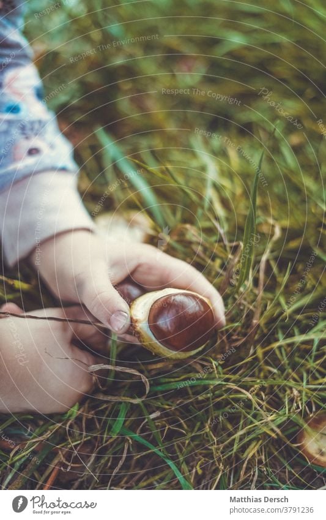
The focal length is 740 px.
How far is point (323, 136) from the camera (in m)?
0.409
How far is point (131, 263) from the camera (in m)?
0.376
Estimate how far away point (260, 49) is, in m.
0.415
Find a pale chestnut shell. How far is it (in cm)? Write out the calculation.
Position in the image: (144, 326)
Opposite edges: (135, 299), (195, 353)
Apparent span = sqrt((195 - 135)^2 + (353 - 299)^2) = 81 px
True span ≈ 3.9 cm
Depth = focal length * true span / apparent span = 740 * 3.9 / 81 = 35.6 cm
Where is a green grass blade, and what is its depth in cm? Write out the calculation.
Position in the image: (249, 231)
Opposite edges: (237, 290), (263, 150)
Apparent span = sqrt((263 - 237)^2 + (290 - 150)^2) = 142 px
True span ≈ 7.4 cm
Depth = focal length * true span / apparent span = 740 * 7.4 / 142 = 38.6 cm
